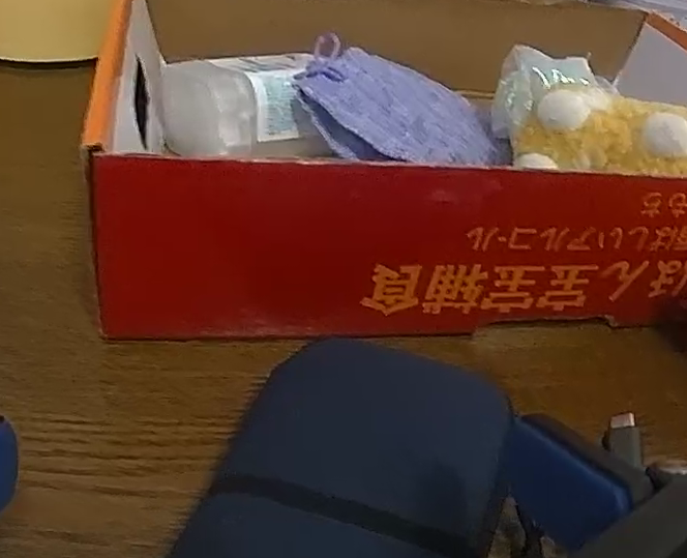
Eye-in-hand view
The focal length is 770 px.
Would point (520, 37) be farther from the viewpoint than point (58, 215)? Write 1 for yes and 0 for no. 1
please estimate depth for point (129, 6)
Measure in inches. Just the number. 13
Is the distance from the camera to point (323, 97) greater than the distance to point (127, 422)? Write 1 for yes and 0 for no. 1
Estimate the camera's range to point (172, 319). Measure in inches. Just the number. 10
Is point (68, 379) out past 5 inches from the camera? Write 1 for yes and 0 for no. 1
